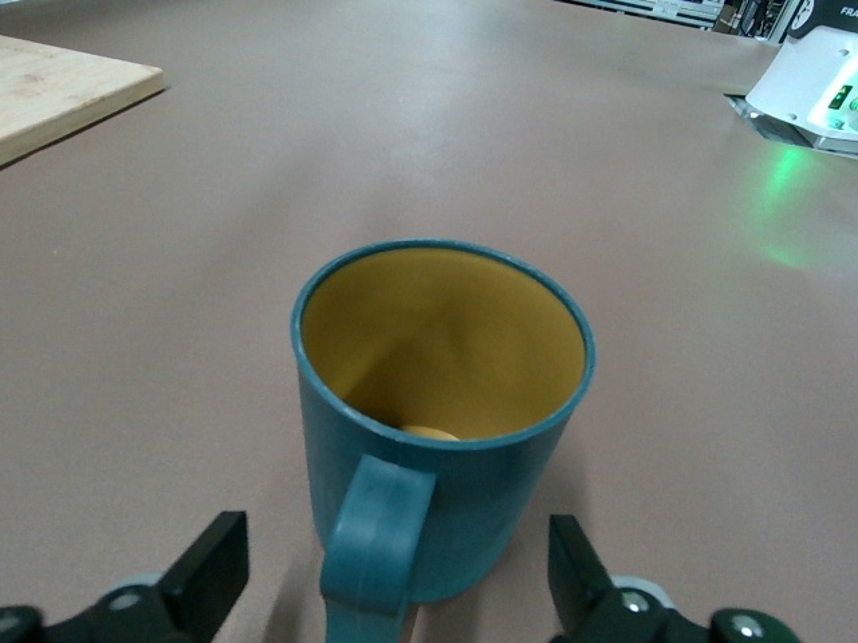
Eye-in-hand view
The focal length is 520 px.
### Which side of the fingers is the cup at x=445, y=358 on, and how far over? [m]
right 0.015

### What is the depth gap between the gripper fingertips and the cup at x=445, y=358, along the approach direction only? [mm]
31

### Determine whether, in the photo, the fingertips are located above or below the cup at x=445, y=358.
below

